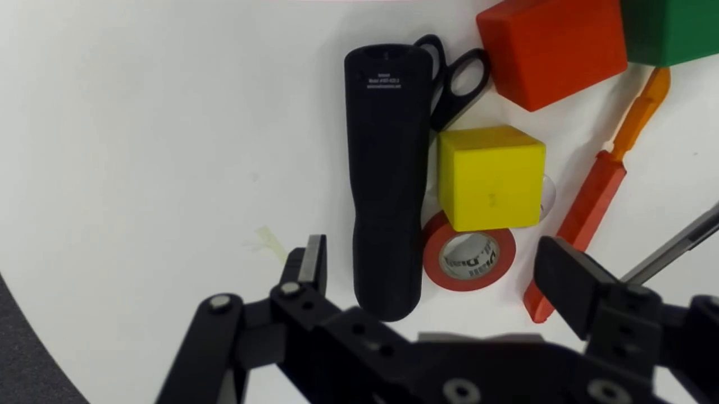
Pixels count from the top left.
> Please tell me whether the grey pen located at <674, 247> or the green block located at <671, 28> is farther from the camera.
The grey pen.
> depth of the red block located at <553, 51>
18.5 centimeters.
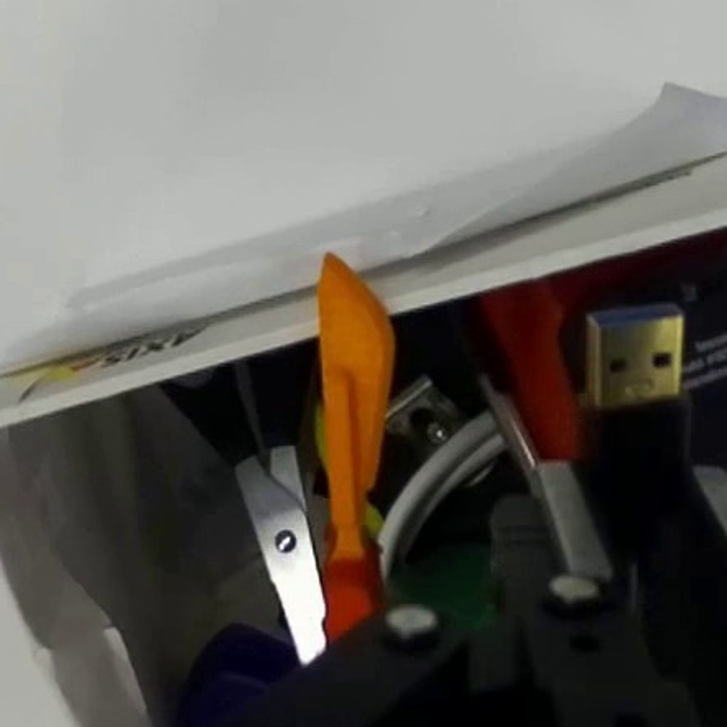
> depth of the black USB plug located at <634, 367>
15.8 centimeters.
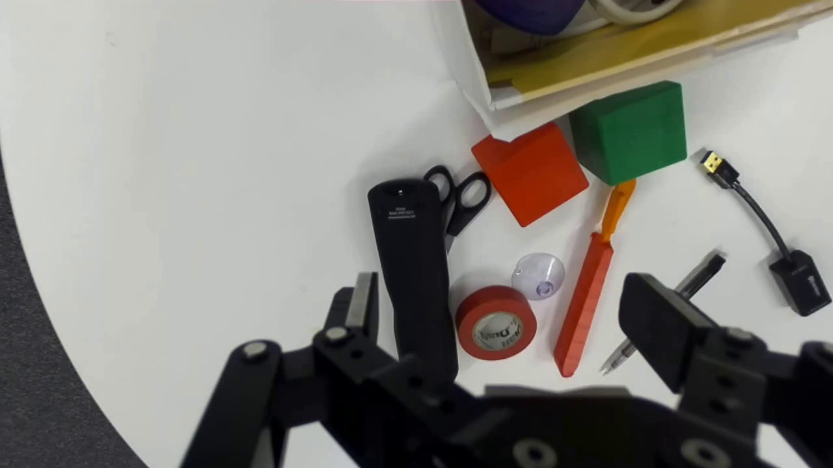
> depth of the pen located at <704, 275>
37.5 centimeters.
